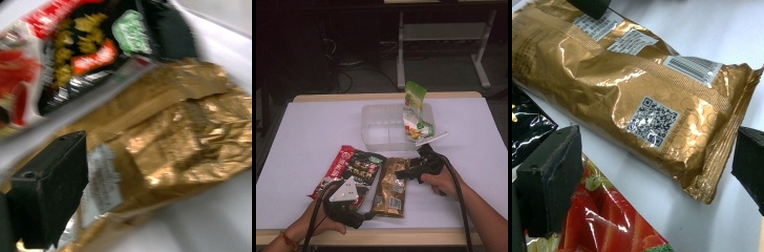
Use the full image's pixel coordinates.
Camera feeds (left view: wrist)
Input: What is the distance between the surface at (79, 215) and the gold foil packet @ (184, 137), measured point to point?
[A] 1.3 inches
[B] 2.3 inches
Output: [B] 2.3 inches
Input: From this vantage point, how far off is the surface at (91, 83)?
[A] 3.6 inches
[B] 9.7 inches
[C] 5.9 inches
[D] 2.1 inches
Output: [C] 5.9 inches
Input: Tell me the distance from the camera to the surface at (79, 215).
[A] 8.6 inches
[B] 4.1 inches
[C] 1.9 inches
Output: [B] 4.1 inches
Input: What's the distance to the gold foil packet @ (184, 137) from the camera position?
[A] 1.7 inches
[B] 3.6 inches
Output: [B] 3.6 inches
